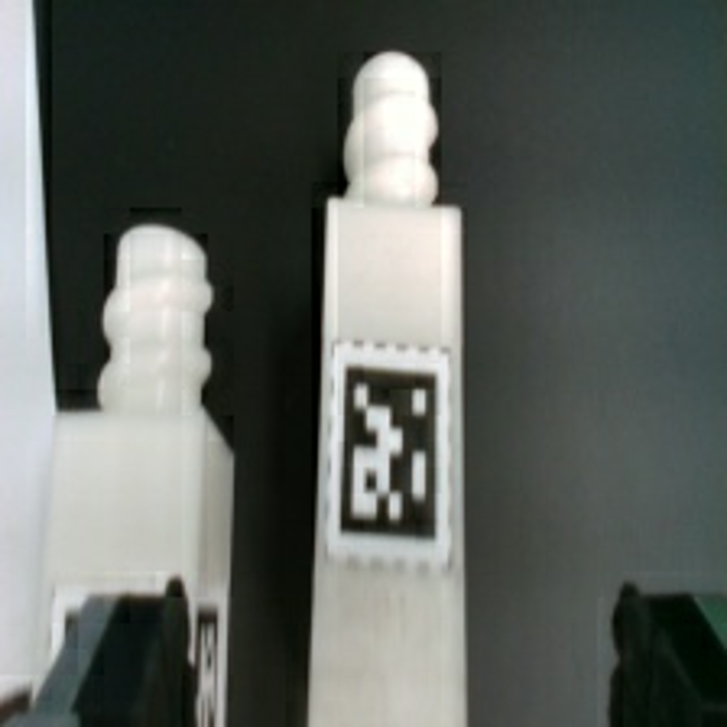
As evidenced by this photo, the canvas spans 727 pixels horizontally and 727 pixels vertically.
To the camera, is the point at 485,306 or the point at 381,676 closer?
the point at 381,676

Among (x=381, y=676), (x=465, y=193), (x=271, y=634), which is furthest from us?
(x=465, y=193)

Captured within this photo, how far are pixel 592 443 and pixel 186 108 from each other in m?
0.126

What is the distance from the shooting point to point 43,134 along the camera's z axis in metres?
0.146

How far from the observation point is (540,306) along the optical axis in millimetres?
146

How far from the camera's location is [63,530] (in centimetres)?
10.1

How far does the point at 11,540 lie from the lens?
129mm

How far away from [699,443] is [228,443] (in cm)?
12.8

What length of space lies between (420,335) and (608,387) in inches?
2.58

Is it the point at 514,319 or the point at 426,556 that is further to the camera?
the point at 514,319

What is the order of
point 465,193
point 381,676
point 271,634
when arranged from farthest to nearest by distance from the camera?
point 465,193 → point 271,634 → point 381,676

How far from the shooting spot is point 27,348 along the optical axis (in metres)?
0.137

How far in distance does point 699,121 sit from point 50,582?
0.606ft

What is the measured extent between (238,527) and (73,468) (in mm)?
41

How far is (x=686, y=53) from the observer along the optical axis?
0.526ft

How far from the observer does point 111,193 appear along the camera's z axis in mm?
145

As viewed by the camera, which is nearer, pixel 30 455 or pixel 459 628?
pixel 459 628

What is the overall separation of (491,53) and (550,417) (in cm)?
6.5

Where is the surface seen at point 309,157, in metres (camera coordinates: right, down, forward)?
(-0.017, -0.033, 0.149)

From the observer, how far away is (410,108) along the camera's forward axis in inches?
4.86

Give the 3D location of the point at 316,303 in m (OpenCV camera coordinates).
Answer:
(-0.015, -0.009, 0.143)

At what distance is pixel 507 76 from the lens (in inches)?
6.15

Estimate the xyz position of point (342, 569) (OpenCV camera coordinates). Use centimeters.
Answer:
(-0.5, 2.4, 10.2)
